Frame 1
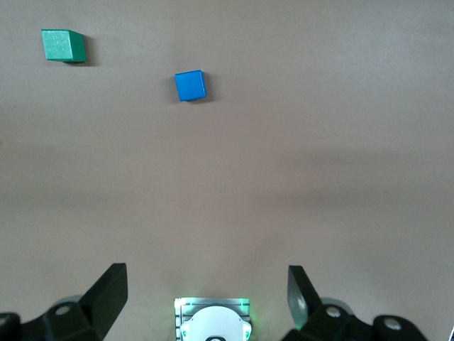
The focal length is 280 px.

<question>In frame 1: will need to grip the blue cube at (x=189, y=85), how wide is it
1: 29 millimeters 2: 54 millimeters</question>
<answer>2: 54 millimeters</answer>
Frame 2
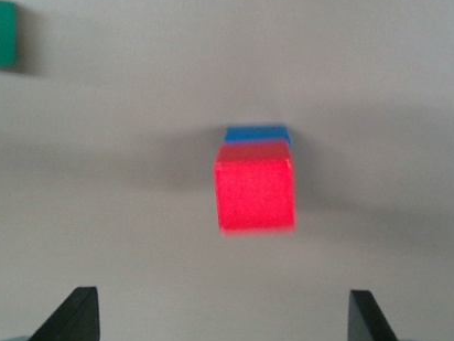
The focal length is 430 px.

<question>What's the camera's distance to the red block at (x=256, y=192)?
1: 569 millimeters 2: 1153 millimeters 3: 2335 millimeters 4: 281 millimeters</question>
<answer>4: 281 millimeters</answer>
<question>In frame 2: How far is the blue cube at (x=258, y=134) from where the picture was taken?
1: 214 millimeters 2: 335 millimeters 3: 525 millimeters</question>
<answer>2: 335 millimeters</answer>
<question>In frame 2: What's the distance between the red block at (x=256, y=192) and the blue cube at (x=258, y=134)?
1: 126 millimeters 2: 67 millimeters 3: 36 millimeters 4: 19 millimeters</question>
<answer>2: 67 millimeters</answer>
